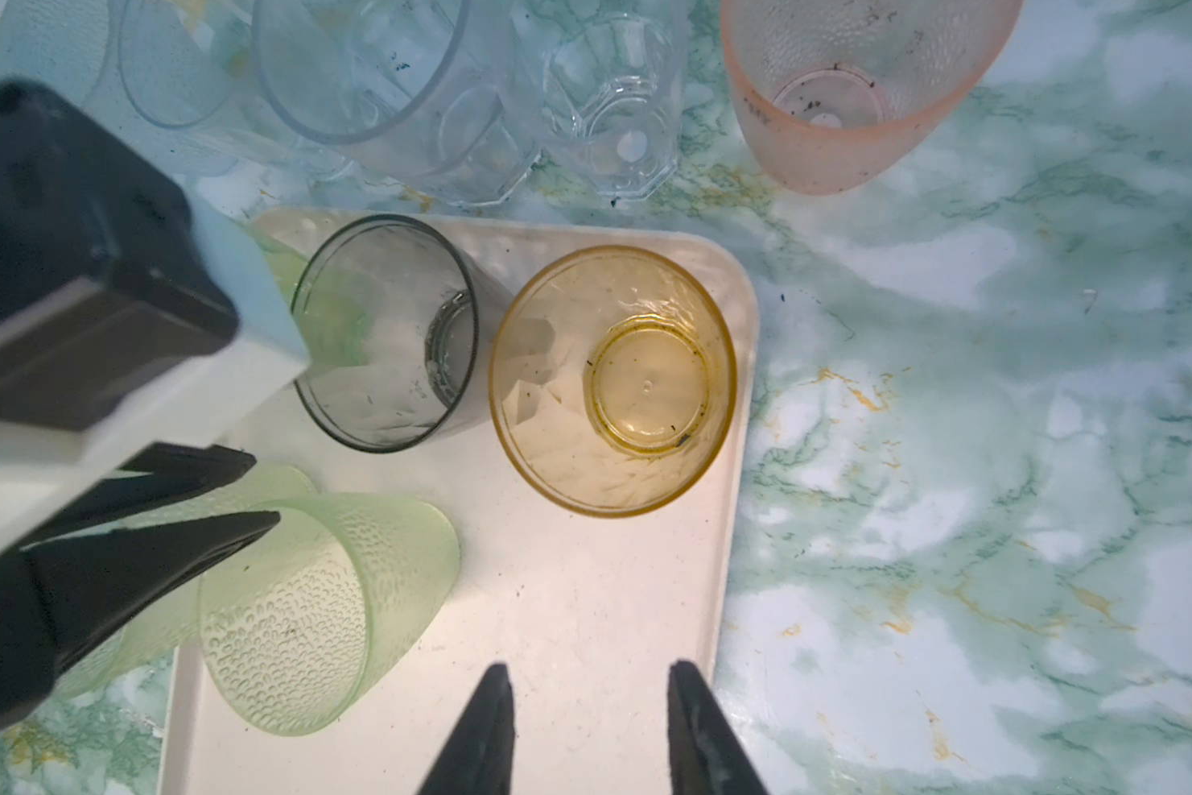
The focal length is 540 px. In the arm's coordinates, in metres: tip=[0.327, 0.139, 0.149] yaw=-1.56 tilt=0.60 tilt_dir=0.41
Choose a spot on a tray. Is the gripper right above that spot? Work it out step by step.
Tray: at (583, 600)
Where the gripper would land: (665, 536)
Gap right in the image ≈ -0.035 m
Gap up in the image ≈ -0.028 m
Image right, in the arm's axes = (cos(yaw), sin(yaw)) = (cos(-1.56), sin(-1.56)) = (0.011, -1.000)
Image up, in the arm's axes = (-sin(yaw), cos(yaw)) = (1.000, 0.011)
Move = gap right × image right + gap up × image up = -0.035 × (0.011, -1.000) + (-0.028) × (1.000, 0.011) = (-0.028, 0.035) m
New position = tip + move = (0.327, 0.139) + (-0.028, 0.035) = (0.299, 0.174) m
Distance to move = √((-0.028)² + 0.035²) = 0.045 m
Lined up (within 0.02 m)? 0.045 ≥ 0.02, so no
